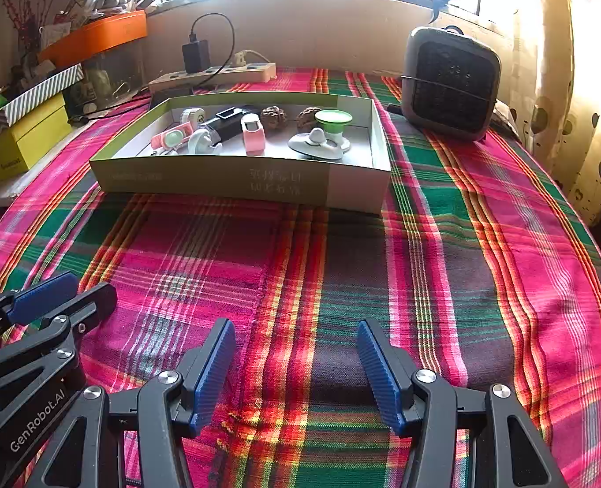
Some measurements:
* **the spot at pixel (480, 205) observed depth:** 0.193 meters
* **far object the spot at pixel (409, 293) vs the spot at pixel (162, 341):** the spot at pixel (409, 293)
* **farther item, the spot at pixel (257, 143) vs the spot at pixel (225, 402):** the spot at pixel (257, 143)
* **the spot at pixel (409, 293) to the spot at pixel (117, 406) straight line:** 0.143 meters
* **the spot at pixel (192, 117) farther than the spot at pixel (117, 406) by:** 0.190 meters
